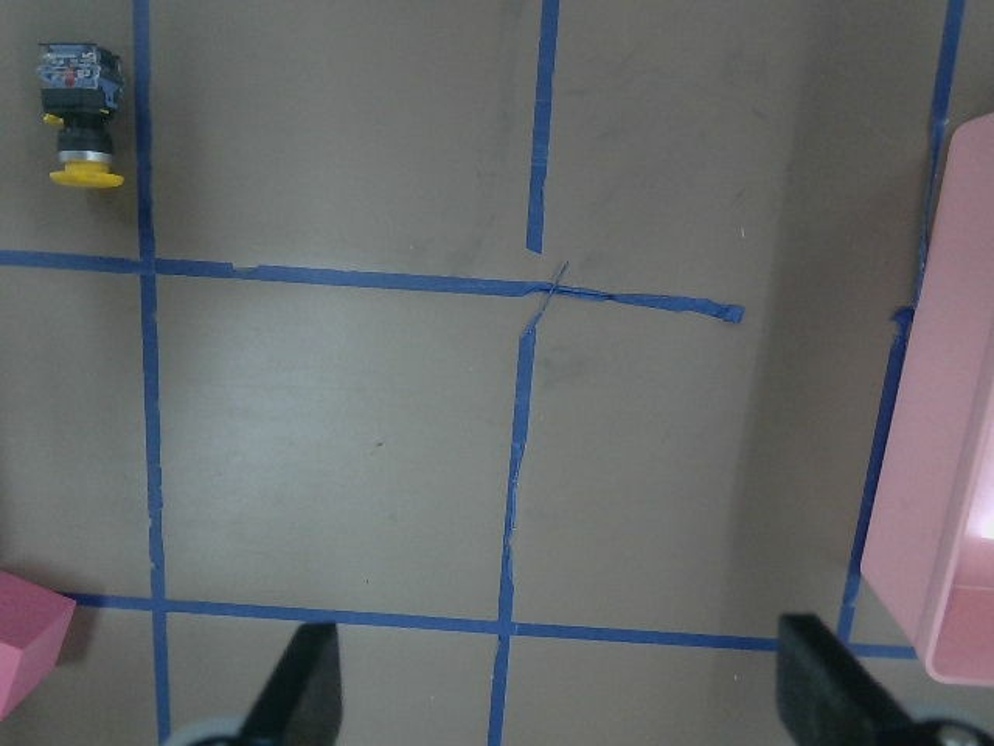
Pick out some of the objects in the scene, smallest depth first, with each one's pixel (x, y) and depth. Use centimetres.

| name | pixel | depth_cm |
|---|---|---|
| pink box | [929, 552] | 40.2 |
| pink block | [34, 620] | 46.9 |

